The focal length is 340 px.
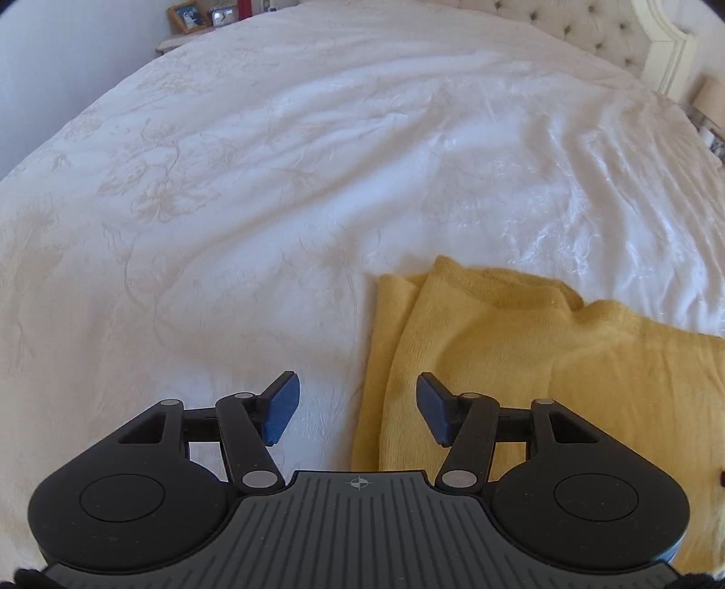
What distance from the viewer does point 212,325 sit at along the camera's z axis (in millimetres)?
194

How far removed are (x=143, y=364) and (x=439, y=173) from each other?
0.911 feet

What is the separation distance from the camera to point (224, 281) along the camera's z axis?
21.1 cm

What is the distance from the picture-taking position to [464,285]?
215mm

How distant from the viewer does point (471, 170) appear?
0.976ft

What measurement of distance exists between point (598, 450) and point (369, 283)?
17.1 cm

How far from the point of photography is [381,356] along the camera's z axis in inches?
7.46

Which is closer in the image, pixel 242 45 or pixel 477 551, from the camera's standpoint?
pixel 477 551

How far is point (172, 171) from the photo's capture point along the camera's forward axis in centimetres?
27.0

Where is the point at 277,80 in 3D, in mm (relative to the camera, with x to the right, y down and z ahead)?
(-112, -304, 381)

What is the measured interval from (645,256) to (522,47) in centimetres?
76.8

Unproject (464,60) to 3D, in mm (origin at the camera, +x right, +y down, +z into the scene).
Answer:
(202, -470, 509)

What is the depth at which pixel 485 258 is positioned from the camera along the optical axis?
9.25 inches

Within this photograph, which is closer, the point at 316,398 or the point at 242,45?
the point at 316,398

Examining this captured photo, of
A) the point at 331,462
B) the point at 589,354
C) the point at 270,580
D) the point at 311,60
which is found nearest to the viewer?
the point at 270,580

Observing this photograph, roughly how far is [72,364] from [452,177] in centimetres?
33.9

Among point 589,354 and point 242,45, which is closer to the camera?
point 589,354

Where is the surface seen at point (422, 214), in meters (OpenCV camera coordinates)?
(0.049, -0.070, 0.255)

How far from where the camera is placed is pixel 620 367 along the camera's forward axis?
0.635 feet

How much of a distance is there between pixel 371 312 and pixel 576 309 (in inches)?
5.61

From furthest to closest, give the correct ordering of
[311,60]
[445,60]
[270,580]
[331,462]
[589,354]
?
[445,60] > [311,60] > [589,354] > [331,462] > [270,580]

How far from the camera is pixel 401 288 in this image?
0.21m

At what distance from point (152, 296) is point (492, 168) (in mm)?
321
